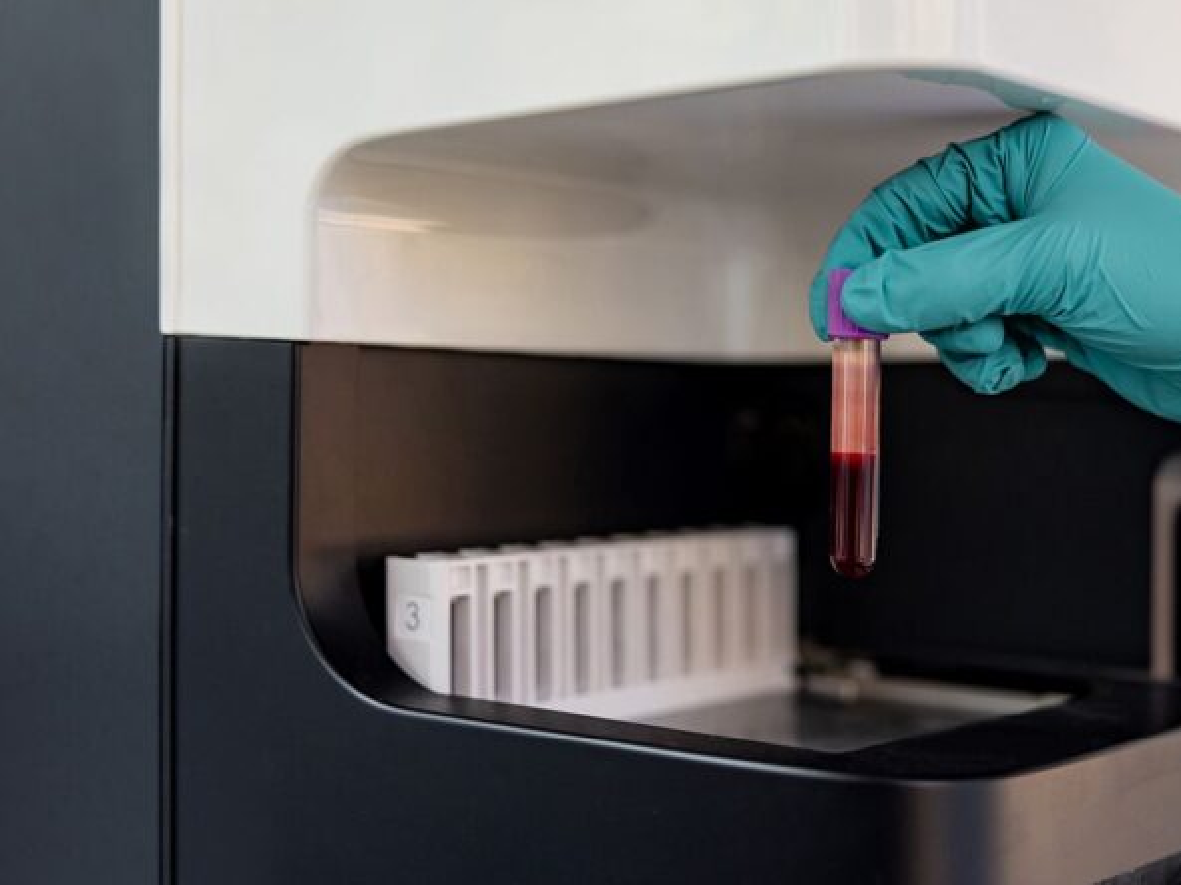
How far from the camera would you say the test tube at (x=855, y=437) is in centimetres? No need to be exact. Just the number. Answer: 76
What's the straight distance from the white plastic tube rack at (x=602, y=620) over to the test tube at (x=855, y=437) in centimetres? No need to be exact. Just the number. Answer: 18
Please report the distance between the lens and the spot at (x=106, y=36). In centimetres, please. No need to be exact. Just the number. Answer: 85
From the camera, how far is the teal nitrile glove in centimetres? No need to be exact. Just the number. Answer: 76
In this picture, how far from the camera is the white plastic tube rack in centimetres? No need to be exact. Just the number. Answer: 91
